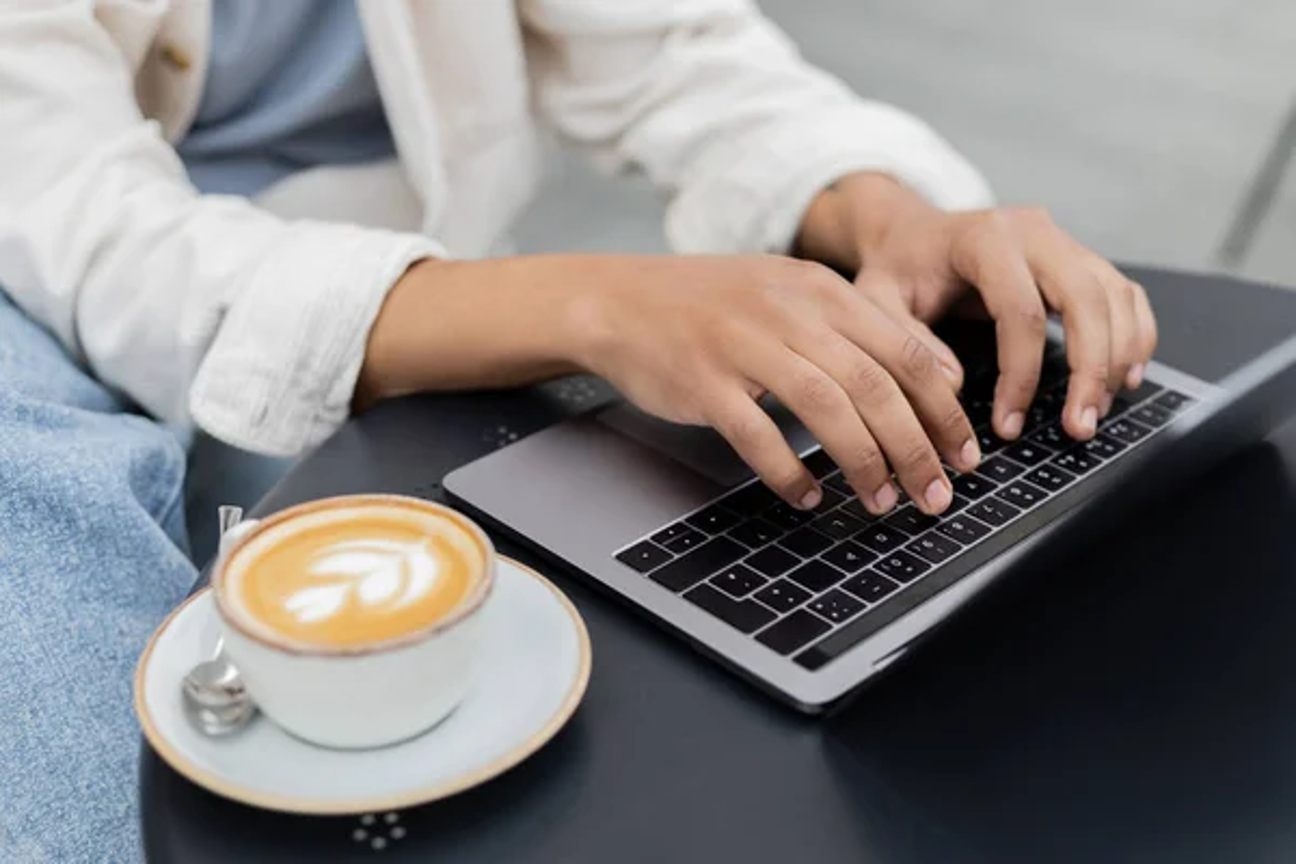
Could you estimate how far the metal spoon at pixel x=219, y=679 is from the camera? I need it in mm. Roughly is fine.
738
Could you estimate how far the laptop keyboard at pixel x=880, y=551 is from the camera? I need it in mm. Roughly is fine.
852
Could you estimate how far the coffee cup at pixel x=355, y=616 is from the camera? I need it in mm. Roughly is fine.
709
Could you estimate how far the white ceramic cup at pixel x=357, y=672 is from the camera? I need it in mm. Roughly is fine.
686
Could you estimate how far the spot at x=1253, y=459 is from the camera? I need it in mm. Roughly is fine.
988
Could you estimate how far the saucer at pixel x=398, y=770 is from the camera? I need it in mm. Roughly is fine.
715
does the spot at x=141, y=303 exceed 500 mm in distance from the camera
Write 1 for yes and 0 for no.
1
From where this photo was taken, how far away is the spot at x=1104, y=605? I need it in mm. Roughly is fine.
862
